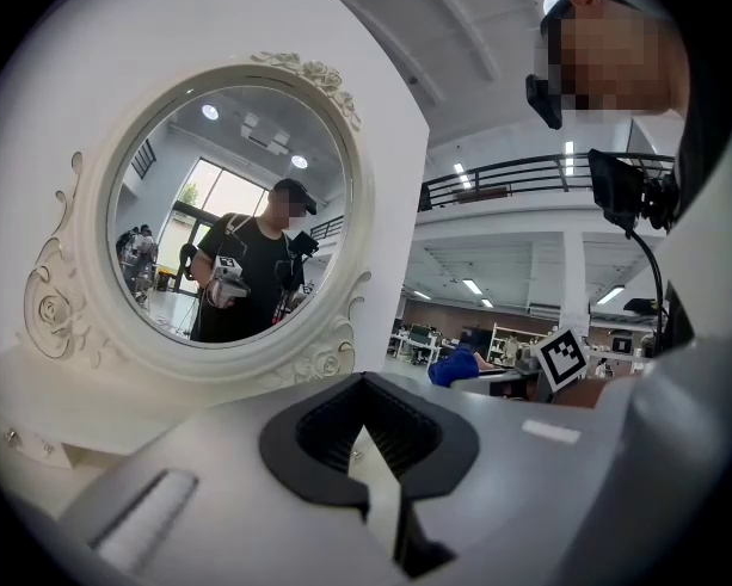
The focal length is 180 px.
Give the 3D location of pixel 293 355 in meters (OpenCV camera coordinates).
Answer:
(-0.136, 0.117, 0.316)

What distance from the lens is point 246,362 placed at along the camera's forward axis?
25.7cm

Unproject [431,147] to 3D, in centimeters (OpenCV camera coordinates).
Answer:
(159.2, -346.6, 345.3)

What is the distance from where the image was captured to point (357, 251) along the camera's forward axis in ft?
1.30

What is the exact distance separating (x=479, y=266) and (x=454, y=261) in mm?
542

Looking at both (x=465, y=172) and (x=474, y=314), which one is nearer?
(x=465, y=172)

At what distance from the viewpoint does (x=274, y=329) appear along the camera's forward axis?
0.31m

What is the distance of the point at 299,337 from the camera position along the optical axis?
1.059ft

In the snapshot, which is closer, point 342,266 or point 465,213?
point 342,266

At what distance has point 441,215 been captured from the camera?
97.30 inches

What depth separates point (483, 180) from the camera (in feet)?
7.73

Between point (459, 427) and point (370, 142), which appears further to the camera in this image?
point (370, 142)

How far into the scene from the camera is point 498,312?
4501 mm

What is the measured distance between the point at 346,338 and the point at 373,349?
0.473ft

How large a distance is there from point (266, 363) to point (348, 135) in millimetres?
522

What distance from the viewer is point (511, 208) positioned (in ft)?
5.67

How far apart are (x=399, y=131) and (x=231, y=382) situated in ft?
2.77

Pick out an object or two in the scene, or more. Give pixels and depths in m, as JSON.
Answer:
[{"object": "cloth", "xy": [459, 368], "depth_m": 0.235}]
